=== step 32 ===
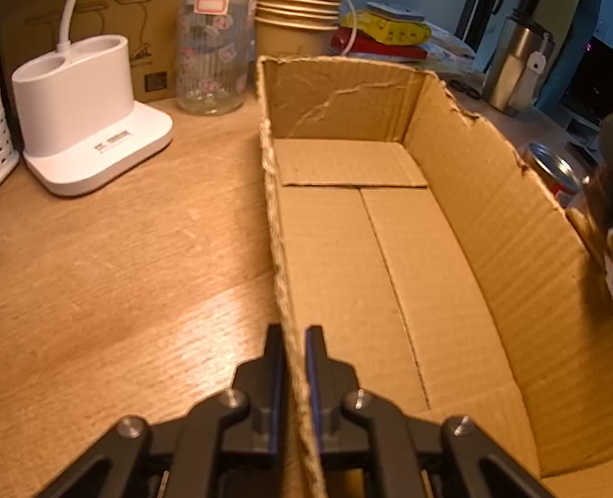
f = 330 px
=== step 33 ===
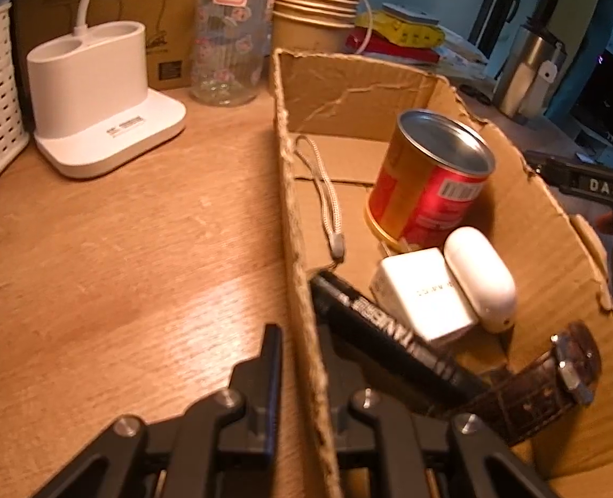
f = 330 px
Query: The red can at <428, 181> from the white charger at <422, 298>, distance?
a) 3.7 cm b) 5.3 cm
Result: b
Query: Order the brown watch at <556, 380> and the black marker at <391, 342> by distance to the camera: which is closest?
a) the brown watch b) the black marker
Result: a
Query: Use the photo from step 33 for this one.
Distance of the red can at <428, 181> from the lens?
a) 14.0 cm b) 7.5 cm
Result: a
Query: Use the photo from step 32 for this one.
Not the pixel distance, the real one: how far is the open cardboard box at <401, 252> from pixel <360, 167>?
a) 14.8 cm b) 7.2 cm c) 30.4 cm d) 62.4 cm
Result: b
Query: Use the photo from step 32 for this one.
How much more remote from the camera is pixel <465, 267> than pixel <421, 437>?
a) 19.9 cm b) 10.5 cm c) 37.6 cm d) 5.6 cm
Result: b
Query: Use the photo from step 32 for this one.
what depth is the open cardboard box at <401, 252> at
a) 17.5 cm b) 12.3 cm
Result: a
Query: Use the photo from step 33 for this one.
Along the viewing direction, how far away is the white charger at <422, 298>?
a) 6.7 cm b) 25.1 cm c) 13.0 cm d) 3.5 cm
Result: c
